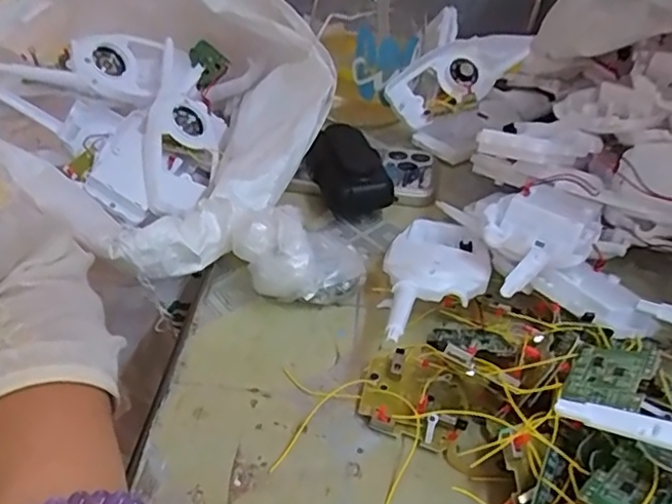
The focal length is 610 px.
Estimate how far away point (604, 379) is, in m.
0.281
